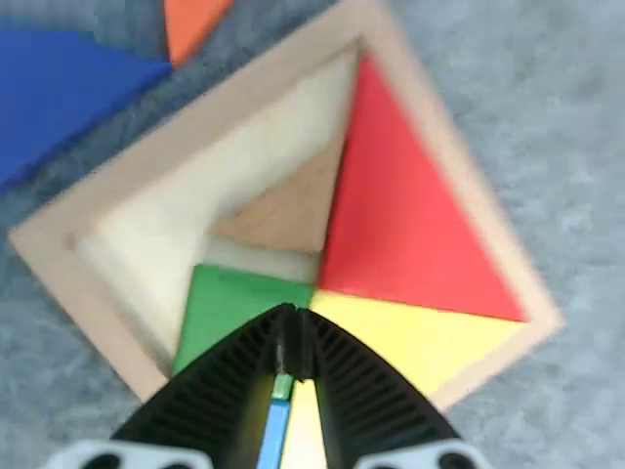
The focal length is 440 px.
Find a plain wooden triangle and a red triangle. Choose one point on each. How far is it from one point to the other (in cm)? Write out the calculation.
Plain wooden triangle: at (285, 219), depth: about 12.9 cm
Red triangle: at (402, 244), depth: about 13.4 cm
Difference in the image plane: about 3.6 cm
Depth difference = 13.4 - 12.9 = 0.5 cm
Total distance = sqrt(difference in the image plane^2 + depth difference^2) = sqrt(3.6^2 + 0.5^2) = 3.6 cm
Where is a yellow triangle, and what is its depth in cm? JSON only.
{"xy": [428, 344], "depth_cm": 14.0}
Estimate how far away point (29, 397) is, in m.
0.131
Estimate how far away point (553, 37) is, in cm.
14.1
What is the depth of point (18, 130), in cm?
11.5
